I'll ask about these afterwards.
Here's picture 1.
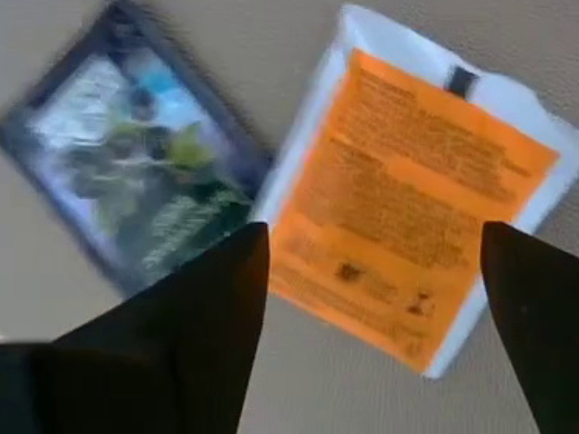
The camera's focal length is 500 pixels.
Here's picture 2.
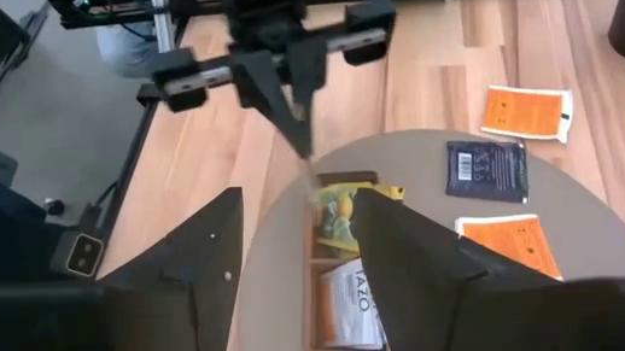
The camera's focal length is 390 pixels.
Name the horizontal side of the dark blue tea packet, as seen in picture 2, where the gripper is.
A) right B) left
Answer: B)
